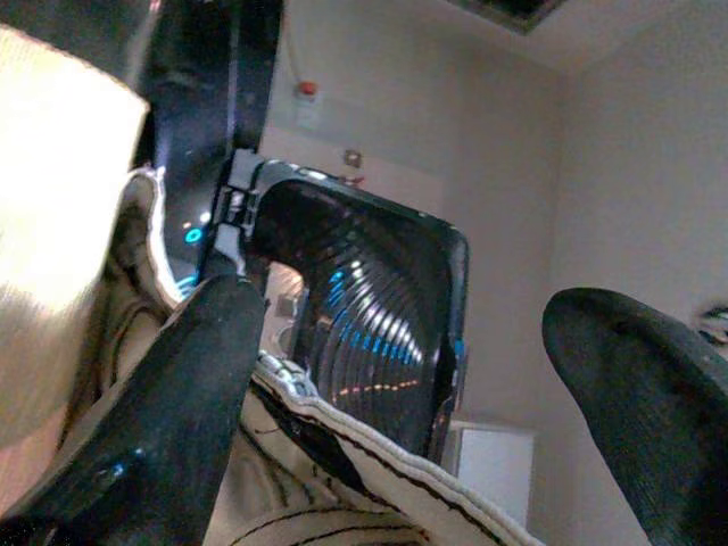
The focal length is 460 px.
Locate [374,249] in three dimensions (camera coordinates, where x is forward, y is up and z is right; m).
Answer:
(0.618, 0.023, 0.015)

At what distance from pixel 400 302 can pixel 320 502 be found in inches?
21.47

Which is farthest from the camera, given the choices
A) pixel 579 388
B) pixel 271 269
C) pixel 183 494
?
pixel 271 269

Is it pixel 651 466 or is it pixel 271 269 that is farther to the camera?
pixel 271 269

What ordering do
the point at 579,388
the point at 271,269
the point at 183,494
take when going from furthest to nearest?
the point at 271,269, the point at 579,388, the point at 183,494

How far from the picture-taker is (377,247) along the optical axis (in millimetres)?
618

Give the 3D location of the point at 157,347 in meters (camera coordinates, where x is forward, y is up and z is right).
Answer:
(0.068, -0.012, -0.031)

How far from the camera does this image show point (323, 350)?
596 mm

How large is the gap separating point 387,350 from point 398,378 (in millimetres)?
44

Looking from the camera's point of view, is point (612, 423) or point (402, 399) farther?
point (402, 399)

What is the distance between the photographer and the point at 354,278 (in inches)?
24.13

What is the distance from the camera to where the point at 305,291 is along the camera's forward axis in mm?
587

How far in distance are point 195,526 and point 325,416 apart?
3.0 cm

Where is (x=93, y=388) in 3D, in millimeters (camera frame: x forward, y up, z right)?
(106, -28, -63)

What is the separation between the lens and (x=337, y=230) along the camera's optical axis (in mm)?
597

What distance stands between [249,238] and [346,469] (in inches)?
18.92

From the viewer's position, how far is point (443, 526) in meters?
0.08

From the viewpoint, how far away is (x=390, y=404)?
24.86 inches

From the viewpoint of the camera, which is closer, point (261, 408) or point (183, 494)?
point (183, 494)

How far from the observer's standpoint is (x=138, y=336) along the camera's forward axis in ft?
0.35

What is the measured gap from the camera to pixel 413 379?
64.8 centimetres

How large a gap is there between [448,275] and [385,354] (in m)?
0.15
